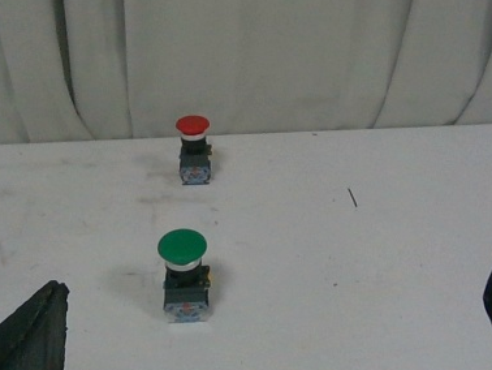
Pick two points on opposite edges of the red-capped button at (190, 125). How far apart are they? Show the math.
Actual size ≈ 3.7 cm
Edge pixels: (176, 125), (208, 125)
Size in pixels = 208 - 176 = 32 px
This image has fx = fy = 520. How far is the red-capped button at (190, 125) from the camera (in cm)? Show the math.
Depth = focal length · actual size / size in pixels = 520 · 3.7 / 32 = 60.1 cm
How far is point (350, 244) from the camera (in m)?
0.515
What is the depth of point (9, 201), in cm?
59.3
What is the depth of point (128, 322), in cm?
43.6
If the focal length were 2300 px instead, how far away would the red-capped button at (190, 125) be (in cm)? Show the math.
Depth = focal length · actual size / size in pixels = 2300 · 3.7 / 32 = 265.9 cm
